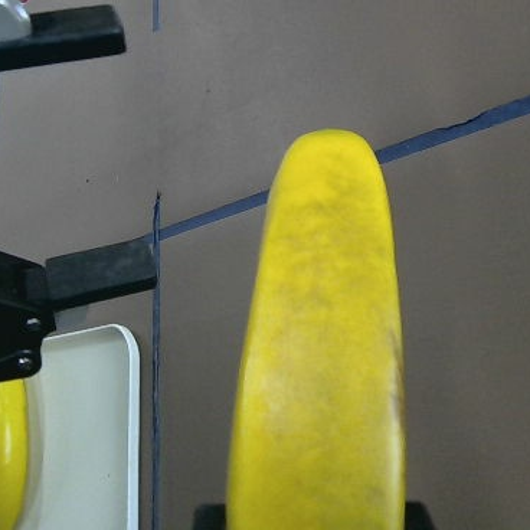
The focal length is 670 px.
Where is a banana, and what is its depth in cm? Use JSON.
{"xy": [316, 458], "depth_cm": 11.4}
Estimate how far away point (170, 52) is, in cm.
62.0
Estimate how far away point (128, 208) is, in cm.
62.6
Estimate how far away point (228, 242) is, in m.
0.509
